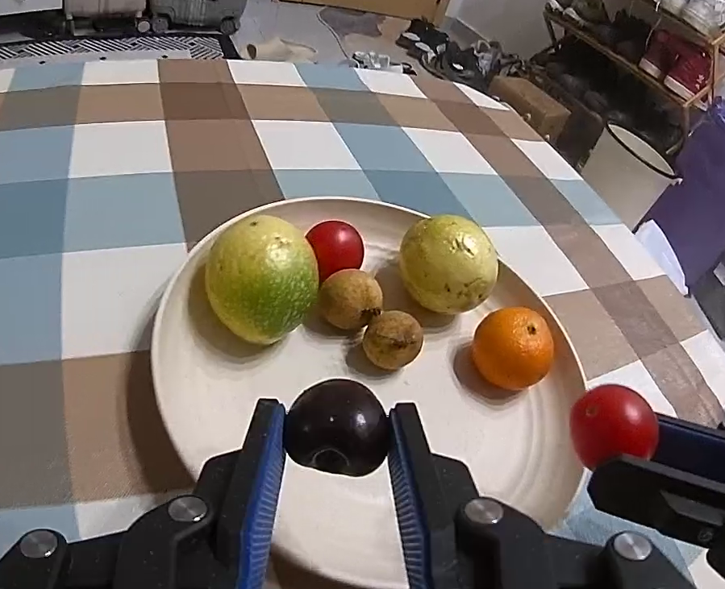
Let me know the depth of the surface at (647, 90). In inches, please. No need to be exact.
53
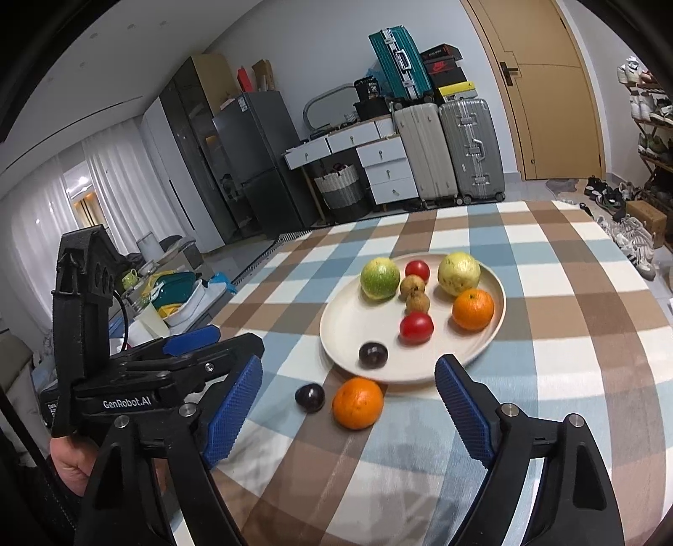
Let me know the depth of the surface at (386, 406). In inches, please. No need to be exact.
8
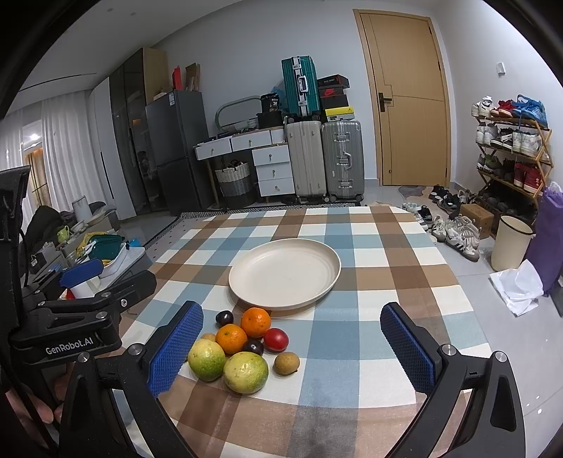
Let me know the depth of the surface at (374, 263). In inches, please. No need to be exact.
15
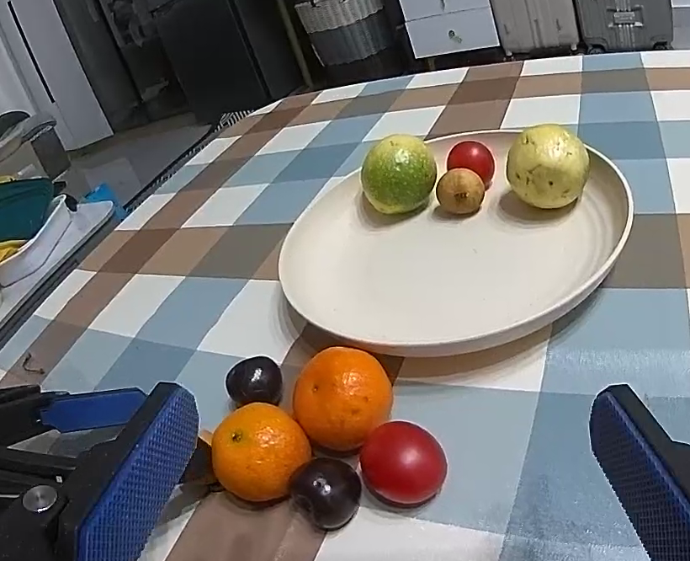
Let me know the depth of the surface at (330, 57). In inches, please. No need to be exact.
78
